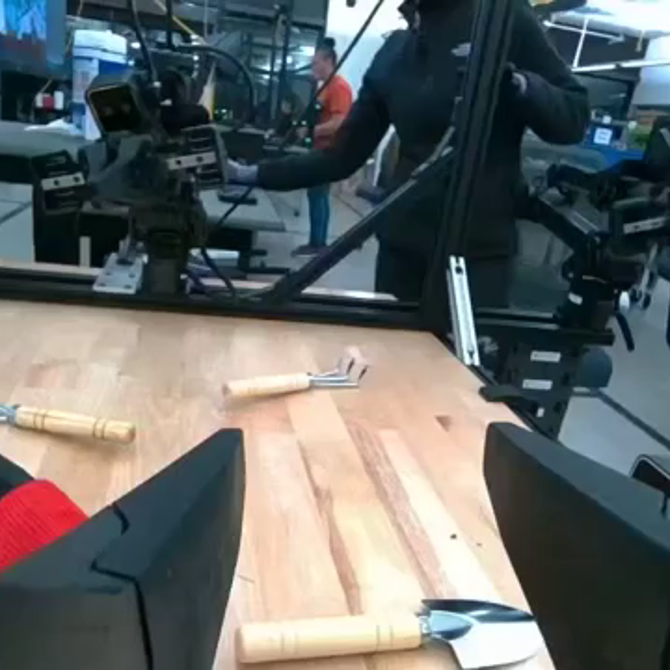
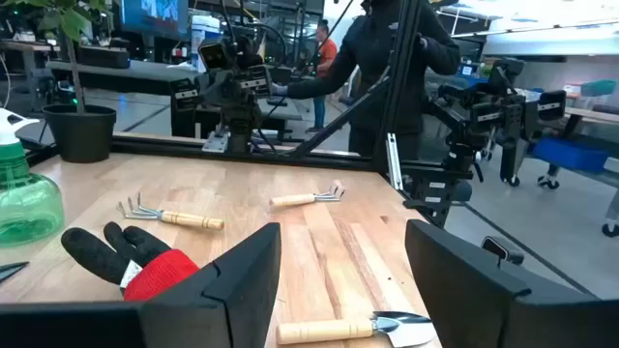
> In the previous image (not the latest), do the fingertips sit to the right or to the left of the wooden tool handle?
right
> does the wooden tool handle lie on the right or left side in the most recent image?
left
